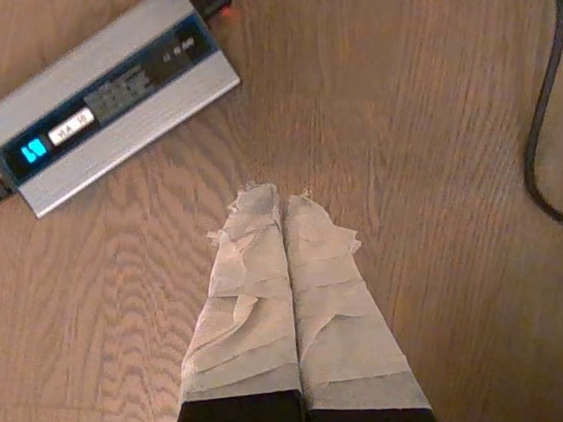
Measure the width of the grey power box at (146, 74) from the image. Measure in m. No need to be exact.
0.10 m

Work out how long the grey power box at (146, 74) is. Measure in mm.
220 mm

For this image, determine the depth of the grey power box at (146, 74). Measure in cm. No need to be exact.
48 cm

